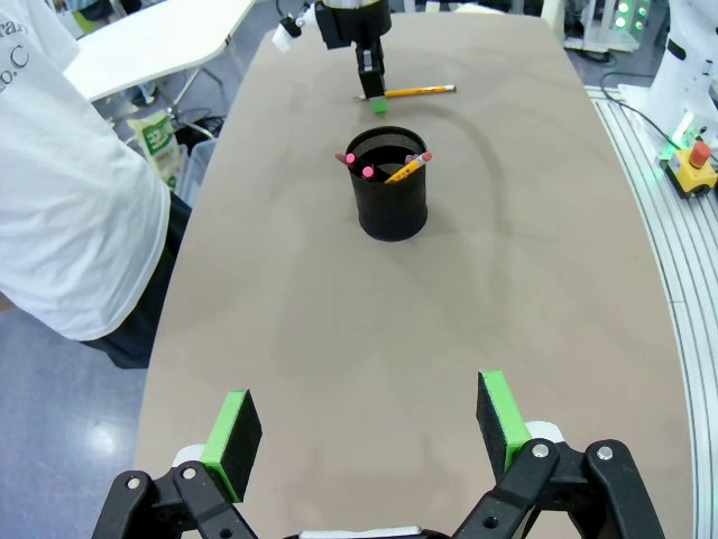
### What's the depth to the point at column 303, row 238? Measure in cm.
48.3 centimeters.

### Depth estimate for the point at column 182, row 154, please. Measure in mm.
1778 millimeters.

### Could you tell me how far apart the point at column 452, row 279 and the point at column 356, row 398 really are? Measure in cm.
16.2 centimeters.

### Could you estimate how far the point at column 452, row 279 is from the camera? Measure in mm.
432 millimeters.

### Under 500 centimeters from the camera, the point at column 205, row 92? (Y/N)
Y.

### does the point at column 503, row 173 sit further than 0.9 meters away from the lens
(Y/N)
N.

